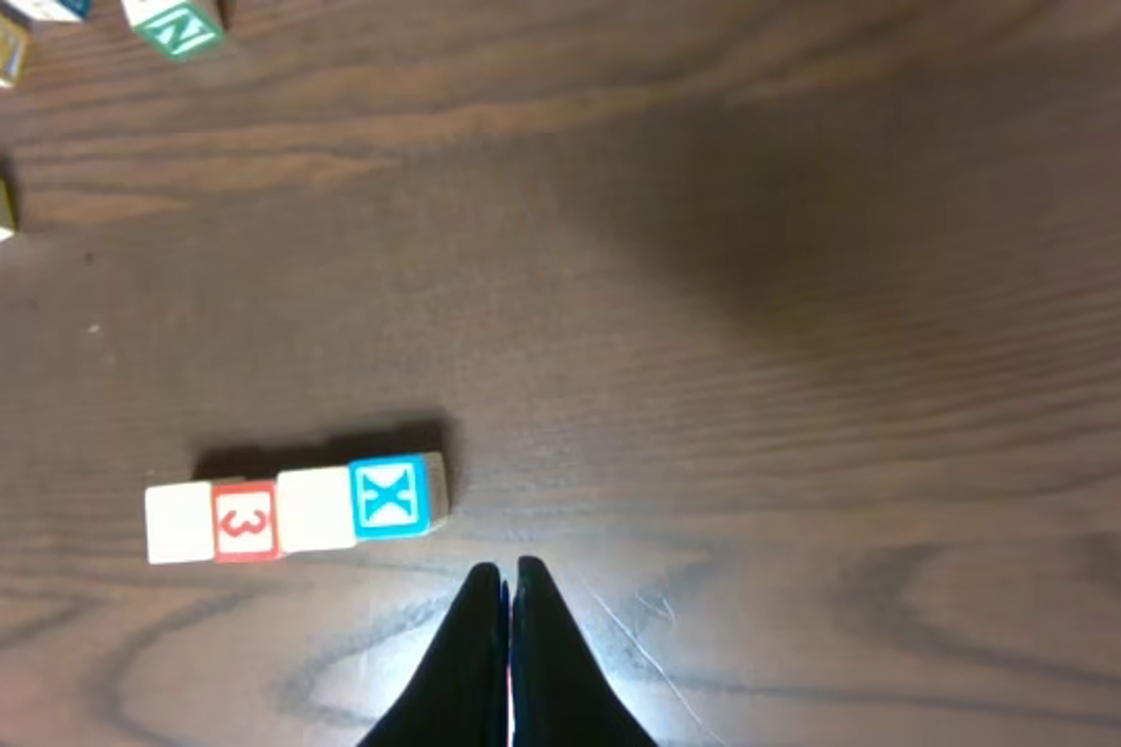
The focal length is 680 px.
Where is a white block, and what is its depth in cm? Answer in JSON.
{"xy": [181, 542], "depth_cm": 27.0}
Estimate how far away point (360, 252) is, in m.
0.297
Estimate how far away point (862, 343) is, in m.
0.254
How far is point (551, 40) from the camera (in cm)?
28.7
